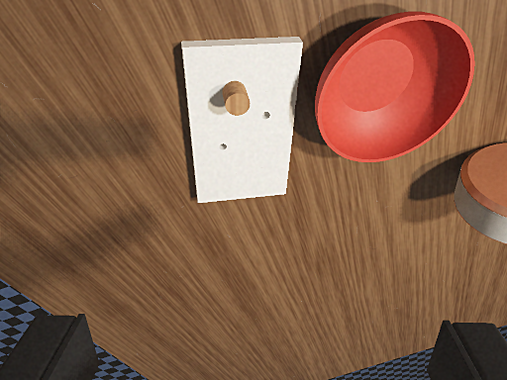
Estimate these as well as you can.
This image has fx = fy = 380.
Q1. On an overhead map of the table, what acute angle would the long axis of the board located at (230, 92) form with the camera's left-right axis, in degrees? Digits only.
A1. 89

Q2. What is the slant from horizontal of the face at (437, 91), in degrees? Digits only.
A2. 50

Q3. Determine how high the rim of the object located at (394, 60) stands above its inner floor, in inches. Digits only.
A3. 1

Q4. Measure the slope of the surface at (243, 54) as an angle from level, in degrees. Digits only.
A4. 0

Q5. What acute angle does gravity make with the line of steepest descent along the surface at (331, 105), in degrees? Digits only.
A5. 54

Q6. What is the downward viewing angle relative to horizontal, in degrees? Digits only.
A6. 46

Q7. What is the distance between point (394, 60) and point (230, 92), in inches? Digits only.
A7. 4

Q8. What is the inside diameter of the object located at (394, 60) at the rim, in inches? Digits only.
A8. 4

